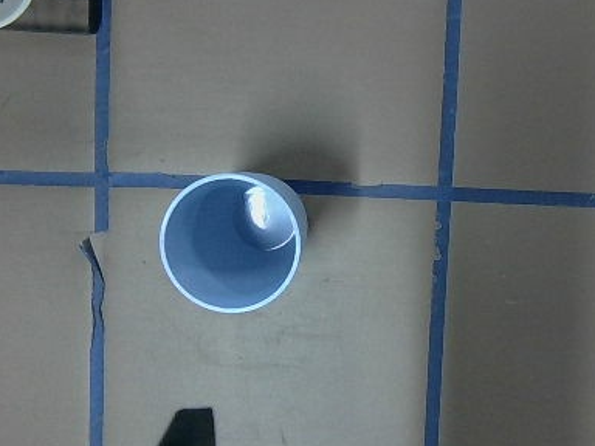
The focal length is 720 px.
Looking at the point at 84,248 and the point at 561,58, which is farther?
the point at 84,248

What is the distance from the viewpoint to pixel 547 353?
0.500 m

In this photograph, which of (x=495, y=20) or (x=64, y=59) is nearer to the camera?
(x=495, y=20)

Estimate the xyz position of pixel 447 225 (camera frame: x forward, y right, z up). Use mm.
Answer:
(497, 104, -2)

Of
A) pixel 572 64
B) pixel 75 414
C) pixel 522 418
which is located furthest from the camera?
pixel 75 414

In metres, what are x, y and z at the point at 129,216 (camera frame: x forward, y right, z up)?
(0.528, -0.119, 0.006)

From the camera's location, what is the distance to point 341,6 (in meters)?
0.486

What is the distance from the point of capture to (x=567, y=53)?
0.468 metres

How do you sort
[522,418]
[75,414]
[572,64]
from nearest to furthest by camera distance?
[572,64] → [522,418] → [75,414]

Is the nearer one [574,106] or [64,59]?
[574,106]

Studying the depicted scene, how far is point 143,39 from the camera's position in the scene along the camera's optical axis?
50.9cm

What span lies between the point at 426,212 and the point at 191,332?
0.190 m

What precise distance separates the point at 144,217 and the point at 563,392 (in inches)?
12.66

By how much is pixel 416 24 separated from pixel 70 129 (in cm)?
25.5

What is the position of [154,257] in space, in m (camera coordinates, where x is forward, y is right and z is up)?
(0.530, -0.101, -0.024)

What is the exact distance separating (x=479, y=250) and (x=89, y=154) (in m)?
0.284

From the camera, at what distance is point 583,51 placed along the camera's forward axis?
1.530 feet

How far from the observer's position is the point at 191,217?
0.450m

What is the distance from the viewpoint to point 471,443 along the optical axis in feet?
1.695

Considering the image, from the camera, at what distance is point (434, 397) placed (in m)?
0.515

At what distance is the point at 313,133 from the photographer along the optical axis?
501 mm

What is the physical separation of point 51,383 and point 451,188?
0.322 m

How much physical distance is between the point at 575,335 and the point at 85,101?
0.382 meters
